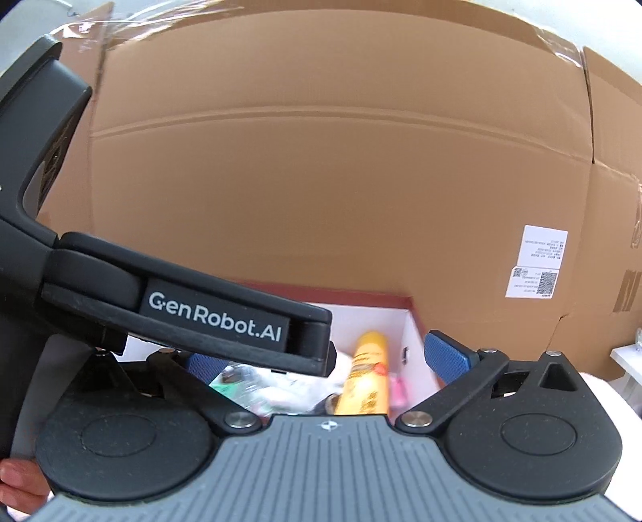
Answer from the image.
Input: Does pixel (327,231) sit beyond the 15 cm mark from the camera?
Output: yes
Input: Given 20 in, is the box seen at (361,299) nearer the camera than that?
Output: yes
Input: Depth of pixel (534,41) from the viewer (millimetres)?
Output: 197 mm
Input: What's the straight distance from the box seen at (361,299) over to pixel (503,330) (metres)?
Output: 0.173 m
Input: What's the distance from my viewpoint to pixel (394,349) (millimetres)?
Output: 291 mm
